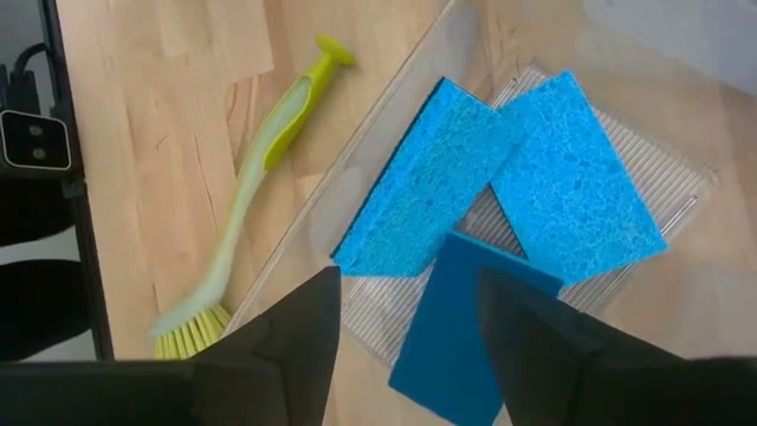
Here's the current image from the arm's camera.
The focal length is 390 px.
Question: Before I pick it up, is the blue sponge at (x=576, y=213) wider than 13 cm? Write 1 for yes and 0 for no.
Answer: 0

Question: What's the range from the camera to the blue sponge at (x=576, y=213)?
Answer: about 19.9 cm

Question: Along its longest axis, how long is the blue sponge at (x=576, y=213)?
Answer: about 10.0 cm

